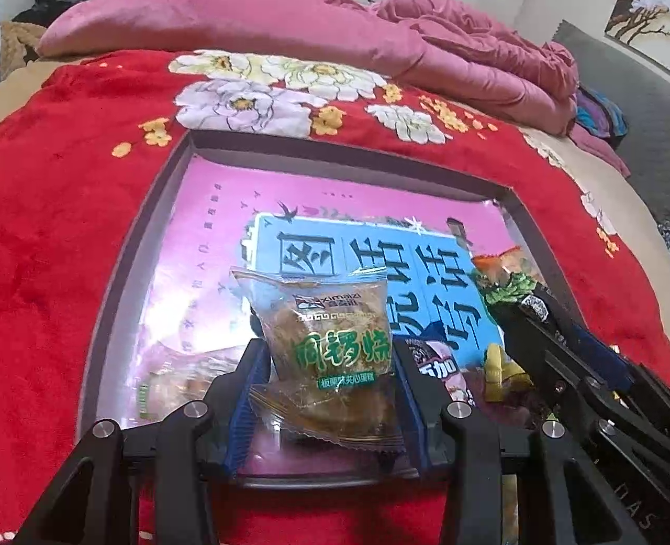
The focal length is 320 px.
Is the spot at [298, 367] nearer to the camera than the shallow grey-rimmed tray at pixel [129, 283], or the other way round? Looks like the spot at [298, 367].
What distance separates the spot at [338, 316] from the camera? Maybe 10 cm.
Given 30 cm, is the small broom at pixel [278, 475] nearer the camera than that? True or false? This photo doesn't show any small broom.
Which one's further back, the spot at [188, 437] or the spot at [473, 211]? The spot at [473, 211] is the more distant one.
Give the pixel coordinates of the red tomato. I can't find the red tomato in this picture.
